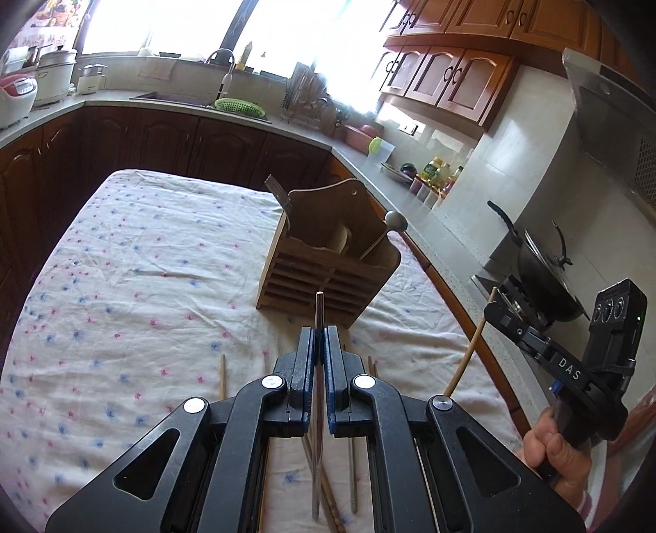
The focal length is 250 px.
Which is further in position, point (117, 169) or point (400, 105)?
point (400, 105)

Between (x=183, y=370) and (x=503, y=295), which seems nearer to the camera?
(x=183, y=370)

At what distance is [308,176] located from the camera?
1.349m

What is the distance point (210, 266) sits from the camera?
34.1 centimetres

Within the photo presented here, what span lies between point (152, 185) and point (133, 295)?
0.297 metres

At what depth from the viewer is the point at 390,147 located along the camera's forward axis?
1.296 meters

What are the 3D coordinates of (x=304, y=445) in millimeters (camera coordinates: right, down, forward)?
(-11, 175, 207)

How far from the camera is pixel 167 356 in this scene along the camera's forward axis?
218 mm

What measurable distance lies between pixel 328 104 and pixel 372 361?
1.596m

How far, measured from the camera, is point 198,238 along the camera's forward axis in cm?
37.5

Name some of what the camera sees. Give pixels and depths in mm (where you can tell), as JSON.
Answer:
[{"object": "thin grey metal chopstick", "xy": [318, 312]}, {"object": "slatted wooden utensil holder", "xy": [328, 267], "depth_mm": 289}, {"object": "white flowered cloth", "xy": [135, 279], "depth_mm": 264}]

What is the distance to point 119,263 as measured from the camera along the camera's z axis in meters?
0.266

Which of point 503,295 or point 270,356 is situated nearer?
point 270,356

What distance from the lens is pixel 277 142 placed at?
117.2 centimetres

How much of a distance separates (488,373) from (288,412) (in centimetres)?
55.7

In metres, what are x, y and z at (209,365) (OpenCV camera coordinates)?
(-0.111, 0.100, 0.235)

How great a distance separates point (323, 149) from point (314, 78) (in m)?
0.540

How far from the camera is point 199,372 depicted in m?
0.223
